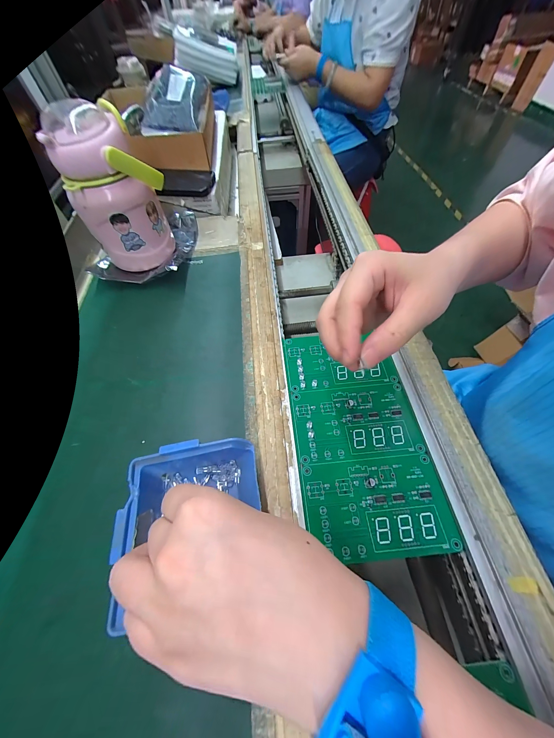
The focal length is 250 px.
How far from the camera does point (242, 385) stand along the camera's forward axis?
0.273 m

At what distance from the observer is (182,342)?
0.312 m

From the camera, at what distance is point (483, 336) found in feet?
3.262

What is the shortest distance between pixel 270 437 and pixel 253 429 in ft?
0.062

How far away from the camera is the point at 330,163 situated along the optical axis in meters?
0.549

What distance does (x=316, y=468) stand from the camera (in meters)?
0.238

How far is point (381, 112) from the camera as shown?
87.4 cm

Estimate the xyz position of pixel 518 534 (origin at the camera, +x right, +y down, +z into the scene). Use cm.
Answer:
(19.2, 13.2, 19.8)

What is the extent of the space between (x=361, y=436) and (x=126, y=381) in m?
0.264

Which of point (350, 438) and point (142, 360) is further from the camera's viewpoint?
point (142, 360)

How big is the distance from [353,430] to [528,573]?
15.8 cm

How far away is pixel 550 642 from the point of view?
0.167 m

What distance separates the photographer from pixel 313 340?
1.046 ft

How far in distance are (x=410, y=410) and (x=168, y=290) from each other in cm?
35.1

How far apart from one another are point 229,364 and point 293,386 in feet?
0.254

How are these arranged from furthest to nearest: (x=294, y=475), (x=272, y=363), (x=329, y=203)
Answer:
(x=329, y=203)
(x=272, y=363)
(x=294, y=475)

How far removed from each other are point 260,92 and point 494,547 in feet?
4.989

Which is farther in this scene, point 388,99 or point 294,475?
point 388,99

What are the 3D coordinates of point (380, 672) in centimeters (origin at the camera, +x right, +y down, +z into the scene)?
(3.6, 10.5, 8.6)

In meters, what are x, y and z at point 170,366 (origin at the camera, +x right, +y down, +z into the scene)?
(-0.125, -0.003, 0.292)

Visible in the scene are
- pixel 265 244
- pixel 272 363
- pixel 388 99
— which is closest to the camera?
pixel 272 363

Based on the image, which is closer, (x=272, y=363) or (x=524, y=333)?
(x=272, y=363)

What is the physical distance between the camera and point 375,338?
0.568ft
